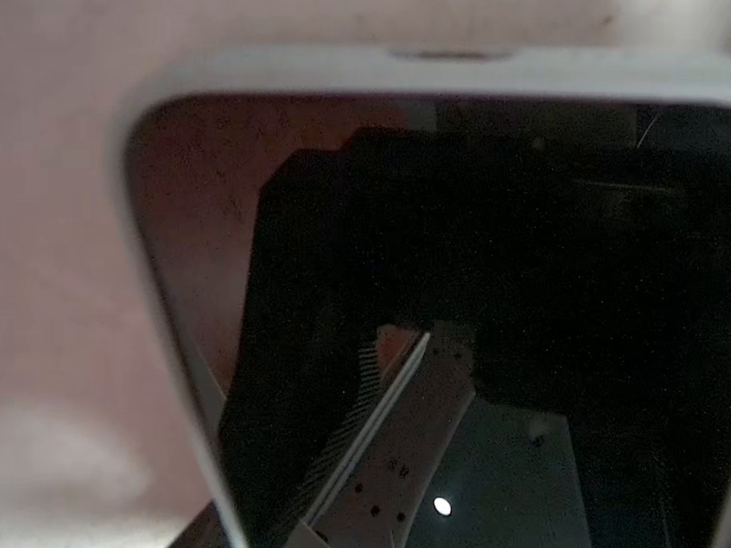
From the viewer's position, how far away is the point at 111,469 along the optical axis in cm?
10.0

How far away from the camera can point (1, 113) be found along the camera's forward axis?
0.066 metres

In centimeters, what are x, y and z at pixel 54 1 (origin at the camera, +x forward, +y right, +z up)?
(5.9, -3.1, 2.7)

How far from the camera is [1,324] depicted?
8.3cm

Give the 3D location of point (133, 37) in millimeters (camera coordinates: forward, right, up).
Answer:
(61, -24, 24)

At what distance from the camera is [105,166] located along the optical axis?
0.069 metres

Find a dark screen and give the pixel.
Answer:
[477, 354]

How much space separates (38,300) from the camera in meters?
0.081

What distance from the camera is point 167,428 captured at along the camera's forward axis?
0.312 ft

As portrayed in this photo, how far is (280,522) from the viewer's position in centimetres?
8.6

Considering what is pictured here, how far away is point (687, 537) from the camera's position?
2.81 inches
